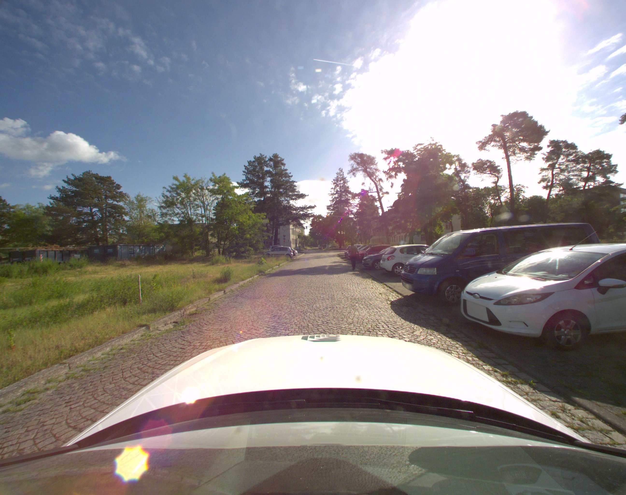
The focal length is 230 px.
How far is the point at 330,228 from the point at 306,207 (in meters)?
24.1

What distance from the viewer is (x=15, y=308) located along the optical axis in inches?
237

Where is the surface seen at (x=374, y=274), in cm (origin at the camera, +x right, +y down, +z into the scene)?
(297, 146, 1219)

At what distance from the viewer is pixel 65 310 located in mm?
5006

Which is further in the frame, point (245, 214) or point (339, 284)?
point (245, 214)

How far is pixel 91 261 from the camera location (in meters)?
17.5

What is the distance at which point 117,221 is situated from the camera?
5415 cm

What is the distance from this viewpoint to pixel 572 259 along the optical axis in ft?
15.9

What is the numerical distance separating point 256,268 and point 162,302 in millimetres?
8288

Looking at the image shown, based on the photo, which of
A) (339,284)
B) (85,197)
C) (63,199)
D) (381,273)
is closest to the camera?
(339,284)

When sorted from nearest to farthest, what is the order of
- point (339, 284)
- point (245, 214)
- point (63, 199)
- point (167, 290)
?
point (167, 290), point (339, 284), point (245, 214), point (63, 199)

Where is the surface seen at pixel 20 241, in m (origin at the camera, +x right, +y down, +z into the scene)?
(-64.71, -0.92, 51.02)

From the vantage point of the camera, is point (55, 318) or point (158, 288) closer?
point (55, 318)

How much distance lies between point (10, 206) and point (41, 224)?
18.7 meters

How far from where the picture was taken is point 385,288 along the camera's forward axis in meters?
8.60

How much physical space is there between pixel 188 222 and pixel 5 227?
66.3 m

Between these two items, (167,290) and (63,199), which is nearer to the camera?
(167,290)

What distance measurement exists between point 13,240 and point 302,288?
7805cm

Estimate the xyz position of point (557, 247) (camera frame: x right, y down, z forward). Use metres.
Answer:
(4.74, 0.03, 4.62)

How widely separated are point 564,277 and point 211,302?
25.9ft

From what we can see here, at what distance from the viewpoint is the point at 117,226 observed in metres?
48.8

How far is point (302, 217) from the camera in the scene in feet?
159

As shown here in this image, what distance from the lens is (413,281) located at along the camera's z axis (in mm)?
6341
